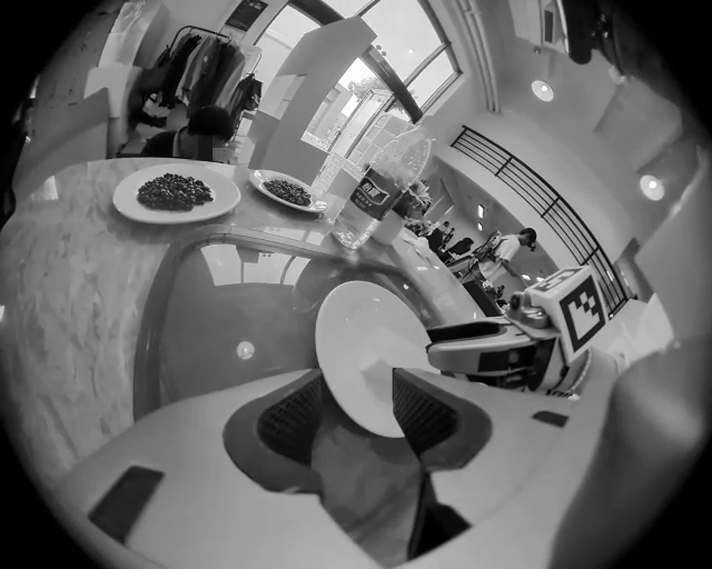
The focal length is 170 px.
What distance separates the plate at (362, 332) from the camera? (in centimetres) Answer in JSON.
{"value_cm": 16.0}
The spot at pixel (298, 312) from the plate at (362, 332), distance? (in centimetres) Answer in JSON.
{"value_cm": 6.4}
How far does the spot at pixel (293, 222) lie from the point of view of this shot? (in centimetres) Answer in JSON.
{"value_cm": 22.6}
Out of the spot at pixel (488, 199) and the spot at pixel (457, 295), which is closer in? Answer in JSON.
{"value": "spot at pixel (457, 295)"}
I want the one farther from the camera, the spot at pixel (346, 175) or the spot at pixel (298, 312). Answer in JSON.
{"value": "spot at pixel (346, 175)"}
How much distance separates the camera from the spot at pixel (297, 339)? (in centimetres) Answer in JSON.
{"value_cm": 12.2}
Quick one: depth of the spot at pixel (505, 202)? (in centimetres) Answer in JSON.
{"value_cm": 286.7}
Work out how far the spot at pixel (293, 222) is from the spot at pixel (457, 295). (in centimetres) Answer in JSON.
{"value_cm": 57.8}
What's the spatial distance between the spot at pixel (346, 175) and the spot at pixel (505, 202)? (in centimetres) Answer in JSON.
{"value_cm": 359.7}
